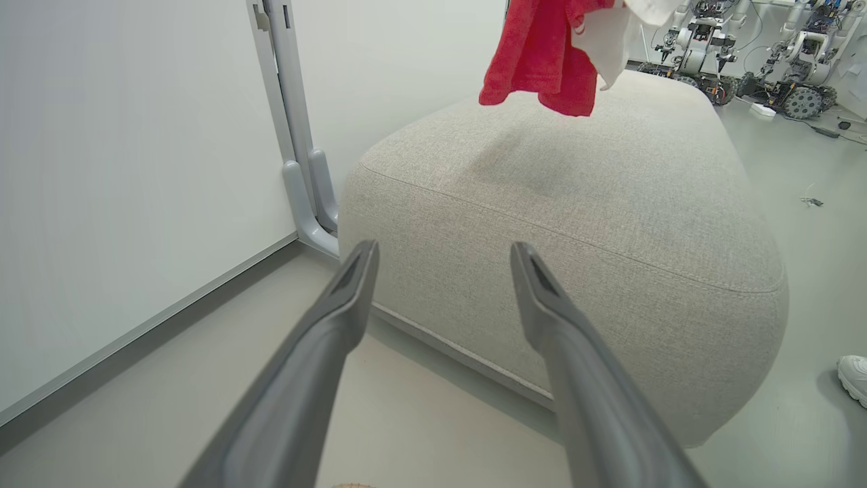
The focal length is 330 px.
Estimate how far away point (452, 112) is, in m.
0.557
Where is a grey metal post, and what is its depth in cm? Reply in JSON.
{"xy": [301, 154], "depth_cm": 67.4}
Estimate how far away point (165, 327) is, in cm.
60.6
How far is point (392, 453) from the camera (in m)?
0.461
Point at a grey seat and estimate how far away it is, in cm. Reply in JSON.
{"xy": [576, 190], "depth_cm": 36.7}
